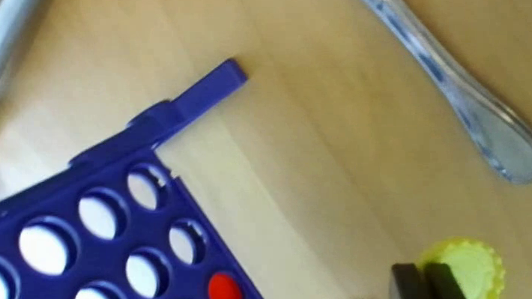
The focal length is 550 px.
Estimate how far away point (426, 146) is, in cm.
27.8
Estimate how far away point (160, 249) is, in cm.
27.4
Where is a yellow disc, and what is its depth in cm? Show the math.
Location: (473, 261)
Edge pixels: (437, 243), (501, 292)
Apparent span = sqrt((501 - 437)^2 + (292 - 243)^2) = 81 px
Physical span ≈ 2.4 cm
Depth = focal length * physical span / apparent span = 550 * 2.4 / 81 = 16.3 cm
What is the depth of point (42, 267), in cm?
22.9
